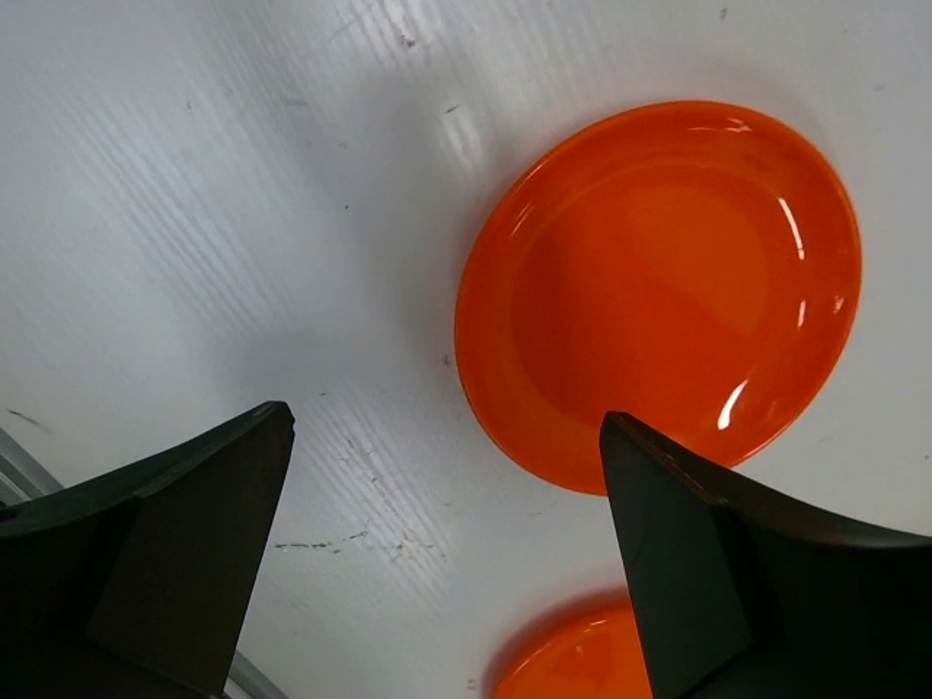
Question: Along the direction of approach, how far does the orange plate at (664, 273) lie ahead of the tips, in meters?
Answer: Something like 0.076 m.

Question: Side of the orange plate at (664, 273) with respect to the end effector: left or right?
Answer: Pretty sure it's right.

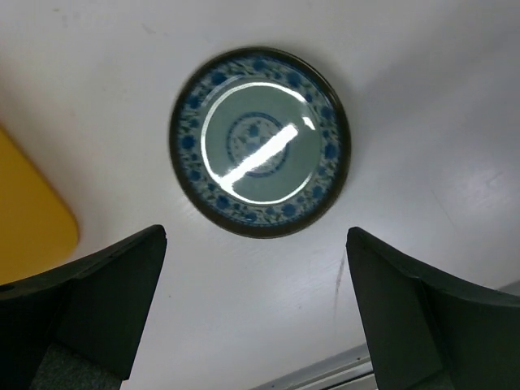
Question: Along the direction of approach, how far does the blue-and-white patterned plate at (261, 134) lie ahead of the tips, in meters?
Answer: Something like 0.122 m.

